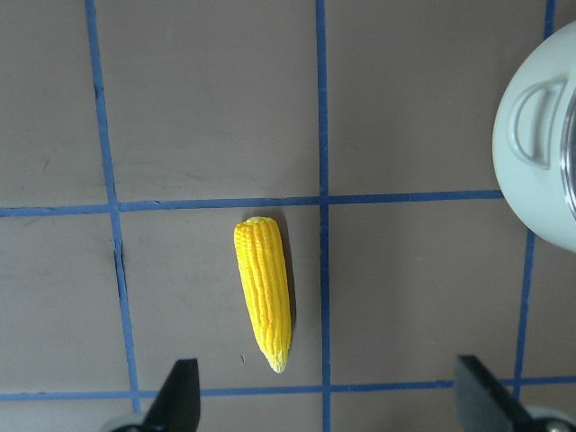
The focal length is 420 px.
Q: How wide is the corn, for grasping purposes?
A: 4.7 cm.
